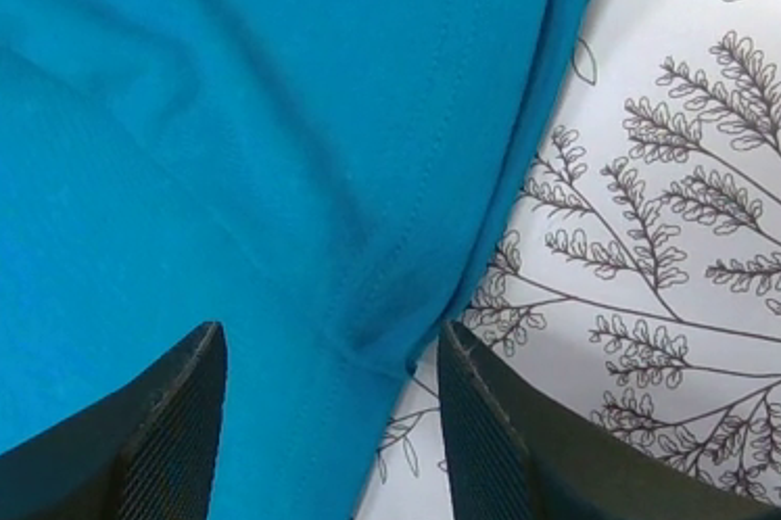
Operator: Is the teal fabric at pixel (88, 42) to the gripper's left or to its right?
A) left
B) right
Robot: A
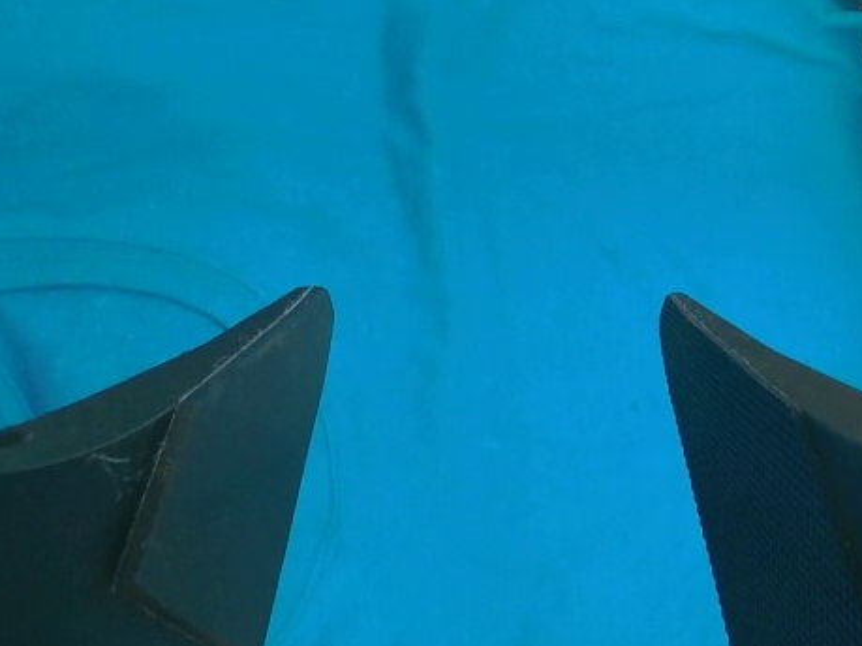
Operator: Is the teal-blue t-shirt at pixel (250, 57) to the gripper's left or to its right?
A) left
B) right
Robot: A
